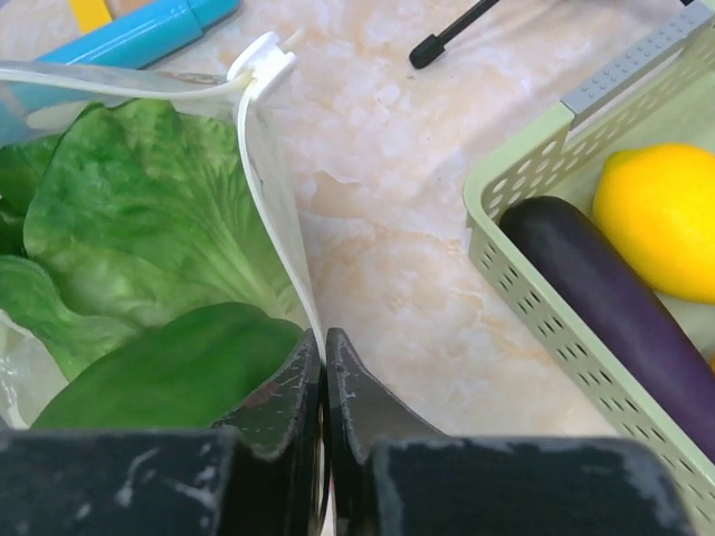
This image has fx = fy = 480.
Which is nearer to us in this shot, pixel (435, 390) or pixel (316, 47)?
Answer: pixel (435, 390)
Which is nearer to us in this shot, pixel (711, 493) or pixel (372, 385)?
Answer: pixel (372, 385)
Which is nearer to us in this shot, pixel (499, 220) or pixel (494, 175)?
Answer: pixel (494, 175)
